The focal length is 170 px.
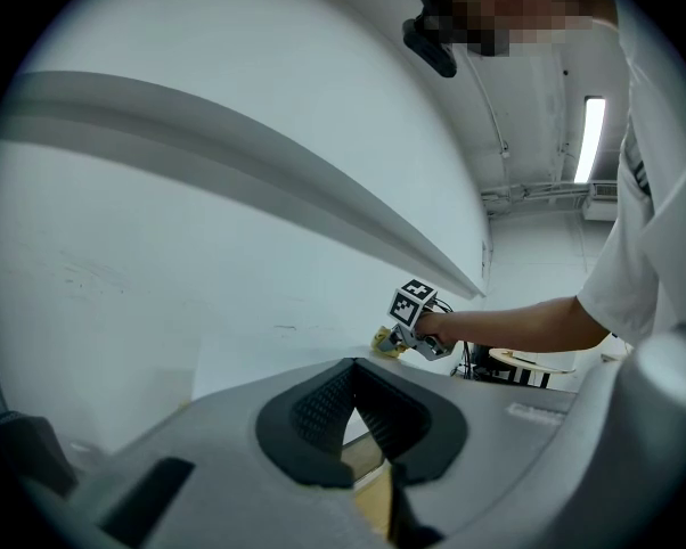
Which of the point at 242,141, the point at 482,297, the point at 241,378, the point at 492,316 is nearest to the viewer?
the point at 492,316

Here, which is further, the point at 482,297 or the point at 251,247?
the point at 482,297

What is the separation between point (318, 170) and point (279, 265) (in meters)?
0.33

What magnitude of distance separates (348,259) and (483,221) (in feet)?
9.65

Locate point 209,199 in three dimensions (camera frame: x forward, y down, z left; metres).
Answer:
(0.398, -0.212, 0.380)

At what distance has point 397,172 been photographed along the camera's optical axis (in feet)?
2.15

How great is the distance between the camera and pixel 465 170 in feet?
5.21

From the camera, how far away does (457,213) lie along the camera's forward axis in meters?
1.22

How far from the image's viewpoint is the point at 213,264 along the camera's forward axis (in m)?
0.42

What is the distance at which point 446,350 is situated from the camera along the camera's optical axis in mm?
291

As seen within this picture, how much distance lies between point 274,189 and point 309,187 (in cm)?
13.1

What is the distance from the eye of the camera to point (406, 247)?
3.258ft

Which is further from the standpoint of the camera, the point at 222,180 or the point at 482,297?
the point at 482,297

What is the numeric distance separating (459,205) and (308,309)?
1538 mm

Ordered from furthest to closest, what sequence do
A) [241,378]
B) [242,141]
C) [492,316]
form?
[241,378], [242,141], [492,316]

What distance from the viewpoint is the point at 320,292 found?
634mm

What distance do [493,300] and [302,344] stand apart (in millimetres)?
3498

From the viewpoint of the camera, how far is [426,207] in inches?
32.80

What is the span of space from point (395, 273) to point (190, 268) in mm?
897

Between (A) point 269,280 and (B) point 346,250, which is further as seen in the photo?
(B) point 346,250

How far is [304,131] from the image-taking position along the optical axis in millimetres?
390

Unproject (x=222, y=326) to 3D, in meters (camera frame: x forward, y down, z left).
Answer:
(0.427, 0.147, 0.346)

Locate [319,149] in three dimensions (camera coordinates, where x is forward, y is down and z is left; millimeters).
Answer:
(424, -353, 68)
